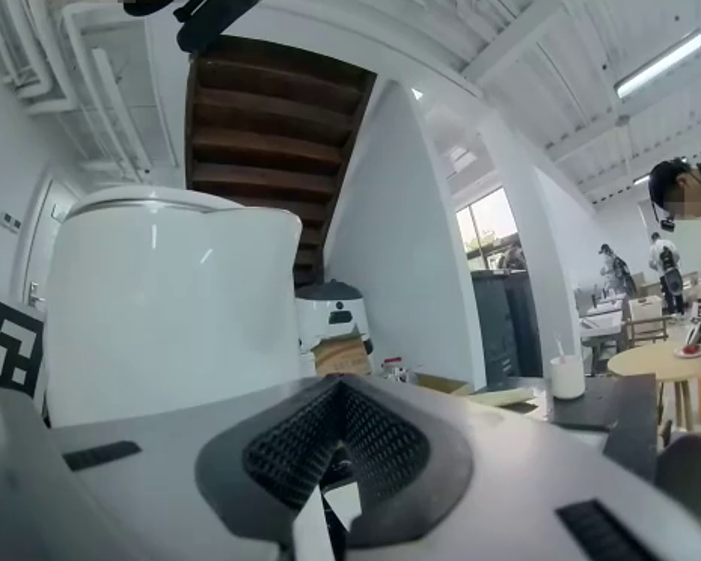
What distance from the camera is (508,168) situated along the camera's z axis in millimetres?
1494

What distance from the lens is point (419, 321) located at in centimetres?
127.2

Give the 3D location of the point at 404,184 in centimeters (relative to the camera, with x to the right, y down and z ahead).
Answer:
(34.4, -59.7, 134.2)

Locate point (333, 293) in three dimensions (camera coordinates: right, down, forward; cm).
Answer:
(-11.2, 8.8, 154.2)

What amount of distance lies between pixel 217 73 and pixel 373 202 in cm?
144.1

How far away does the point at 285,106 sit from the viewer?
1351 millimetres

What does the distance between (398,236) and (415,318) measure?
52.4 cm

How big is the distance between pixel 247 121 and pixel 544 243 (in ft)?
7.550

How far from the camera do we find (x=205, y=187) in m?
1.592

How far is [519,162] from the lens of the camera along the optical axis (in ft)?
4.615

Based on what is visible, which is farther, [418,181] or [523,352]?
[523,352]

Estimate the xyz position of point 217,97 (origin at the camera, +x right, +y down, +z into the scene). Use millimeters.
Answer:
(-896, -1246, 1140)

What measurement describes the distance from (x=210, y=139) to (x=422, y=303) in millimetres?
1821

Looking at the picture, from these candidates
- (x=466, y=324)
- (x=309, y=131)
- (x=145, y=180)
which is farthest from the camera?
(x=145, y=180)

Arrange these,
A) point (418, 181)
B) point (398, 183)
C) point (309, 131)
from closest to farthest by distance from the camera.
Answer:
point (418, 181)
point (398, 183)
point (309, 131)

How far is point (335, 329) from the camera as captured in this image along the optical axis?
146.5 centimetres

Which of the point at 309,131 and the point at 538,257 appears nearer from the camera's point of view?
the point at 538,257

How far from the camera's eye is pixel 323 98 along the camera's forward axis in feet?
4.599

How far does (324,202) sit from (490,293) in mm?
1598

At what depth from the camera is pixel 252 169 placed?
163.3cm

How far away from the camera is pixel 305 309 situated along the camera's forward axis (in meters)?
1.481

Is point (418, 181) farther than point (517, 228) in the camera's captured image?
No

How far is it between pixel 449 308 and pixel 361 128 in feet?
5.179
